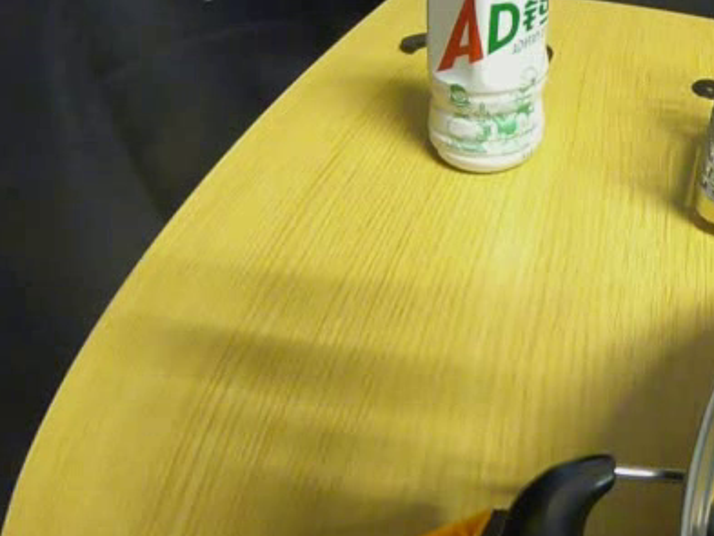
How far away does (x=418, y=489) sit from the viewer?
0.601 feet

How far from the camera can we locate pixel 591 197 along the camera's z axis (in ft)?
0.89

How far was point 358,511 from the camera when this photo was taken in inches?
7.12

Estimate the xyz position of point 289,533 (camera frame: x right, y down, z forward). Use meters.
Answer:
(-0.031, 0.098, 0.180)

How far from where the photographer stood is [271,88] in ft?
2.35

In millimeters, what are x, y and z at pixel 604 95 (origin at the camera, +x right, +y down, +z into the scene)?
(155, -131, 341)

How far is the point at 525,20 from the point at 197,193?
198 millimetres

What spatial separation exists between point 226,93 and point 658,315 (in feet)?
2.13

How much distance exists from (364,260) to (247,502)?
0.13 m

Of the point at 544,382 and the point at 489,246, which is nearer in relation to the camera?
the point at 544,382

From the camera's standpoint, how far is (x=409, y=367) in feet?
0.72

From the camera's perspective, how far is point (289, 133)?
0.34 meters

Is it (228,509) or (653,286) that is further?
(653,286)

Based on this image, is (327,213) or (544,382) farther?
(327,213)

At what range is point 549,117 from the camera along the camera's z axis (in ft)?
1.08

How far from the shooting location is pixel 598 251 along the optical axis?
24.5cm

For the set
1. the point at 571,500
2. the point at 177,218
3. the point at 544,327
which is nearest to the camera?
the point at 571,500

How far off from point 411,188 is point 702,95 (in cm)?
22.3

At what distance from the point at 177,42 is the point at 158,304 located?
0.54 meters

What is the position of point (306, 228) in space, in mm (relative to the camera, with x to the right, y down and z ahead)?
(-25, -21, 282)

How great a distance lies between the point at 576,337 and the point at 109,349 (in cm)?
20.4

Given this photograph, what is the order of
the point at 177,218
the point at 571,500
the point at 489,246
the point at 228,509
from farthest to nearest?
the point at 177,218 > the point at 489,246 > the point at 228,509 > the point at 571,500

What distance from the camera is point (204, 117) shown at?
727 mm
